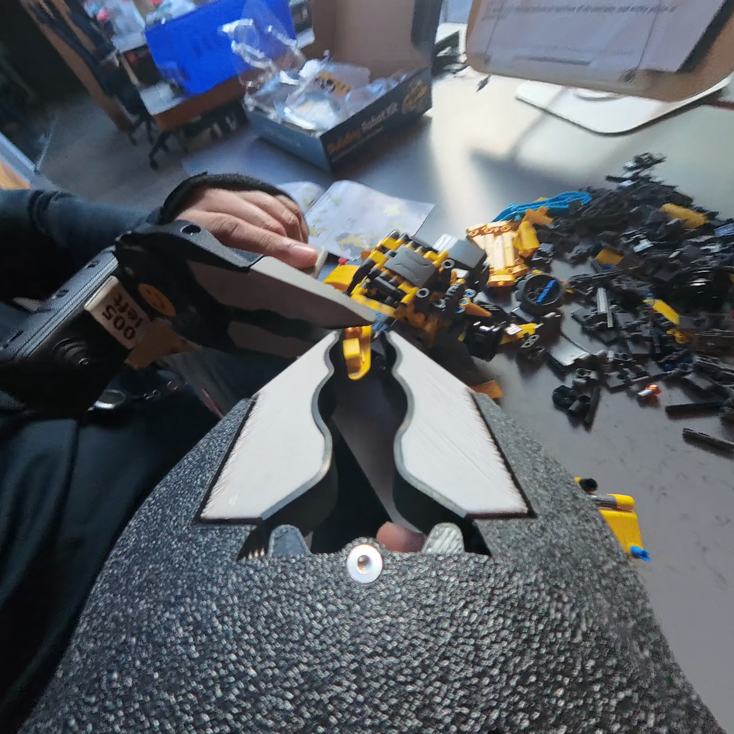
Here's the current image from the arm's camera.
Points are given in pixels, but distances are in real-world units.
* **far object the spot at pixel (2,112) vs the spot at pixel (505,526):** the spot at pixel (2,112)
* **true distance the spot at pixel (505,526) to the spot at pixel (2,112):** 728.7 centimetres
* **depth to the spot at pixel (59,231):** 29.0 centimetres
